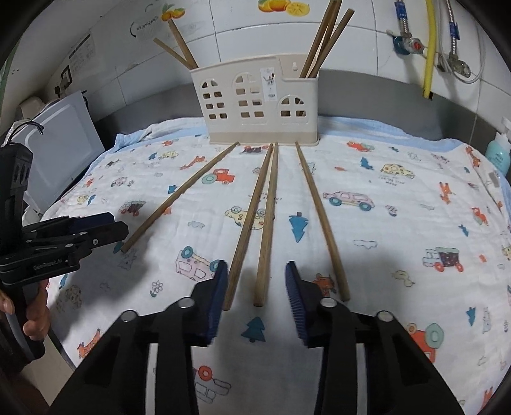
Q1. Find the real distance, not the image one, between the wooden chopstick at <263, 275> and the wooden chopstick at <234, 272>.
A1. 2.3 cm

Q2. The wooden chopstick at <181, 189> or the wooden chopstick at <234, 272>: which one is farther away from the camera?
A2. the wooden chopstick at <181, 189>

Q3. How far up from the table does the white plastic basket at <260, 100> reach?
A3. 13.2 cm

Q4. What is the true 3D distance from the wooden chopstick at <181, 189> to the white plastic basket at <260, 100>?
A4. 16.8 cm

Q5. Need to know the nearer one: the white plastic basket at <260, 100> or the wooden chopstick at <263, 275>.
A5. the wooden chopstick

